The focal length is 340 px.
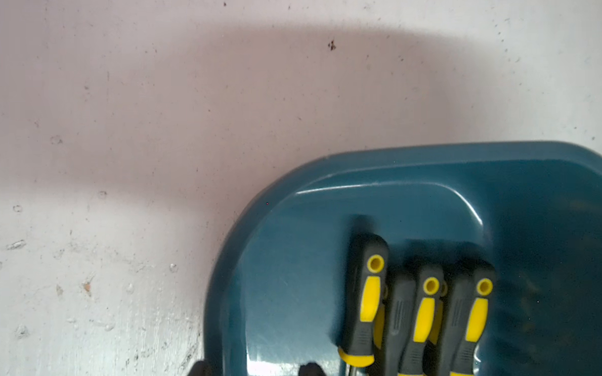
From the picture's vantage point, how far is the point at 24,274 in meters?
0.136

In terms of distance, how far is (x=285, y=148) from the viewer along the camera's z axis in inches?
6.47

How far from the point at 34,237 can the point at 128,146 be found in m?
0.057

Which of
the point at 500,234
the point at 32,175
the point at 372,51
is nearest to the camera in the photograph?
the point at 32,175

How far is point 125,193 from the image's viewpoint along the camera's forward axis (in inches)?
5.72

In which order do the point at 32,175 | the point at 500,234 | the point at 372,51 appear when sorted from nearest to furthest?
1. the point at 32,175
2. the point at 372,51
3. the point at 500,234

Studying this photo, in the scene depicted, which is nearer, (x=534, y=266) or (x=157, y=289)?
(x=157, y=289)

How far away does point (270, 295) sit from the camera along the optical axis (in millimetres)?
166

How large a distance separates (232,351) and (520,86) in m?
0.194

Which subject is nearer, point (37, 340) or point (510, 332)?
point (37, 340)

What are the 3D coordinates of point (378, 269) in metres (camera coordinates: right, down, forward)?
(0.036, 0.037, 0.170)

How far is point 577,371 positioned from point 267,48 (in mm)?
196

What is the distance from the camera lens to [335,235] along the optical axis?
17.2 centimetres

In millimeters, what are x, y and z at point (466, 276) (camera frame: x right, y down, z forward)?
(79, 41, 179)

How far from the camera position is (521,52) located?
0.638 ft

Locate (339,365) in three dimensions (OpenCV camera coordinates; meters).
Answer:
(0.019, 0.087, 0.182)

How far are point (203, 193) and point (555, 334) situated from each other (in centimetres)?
17.7

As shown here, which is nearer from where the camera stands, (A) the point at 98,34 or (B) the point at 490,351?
(A) the point at 98,34

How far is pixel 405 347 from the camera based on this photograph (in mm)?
178

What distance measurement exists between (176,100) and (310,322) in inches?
4.74

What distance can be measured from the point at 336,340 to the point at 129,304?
10.5 centimetres

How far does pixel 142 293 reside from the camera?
0.152 m

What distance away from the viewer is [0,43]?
0.412 feet
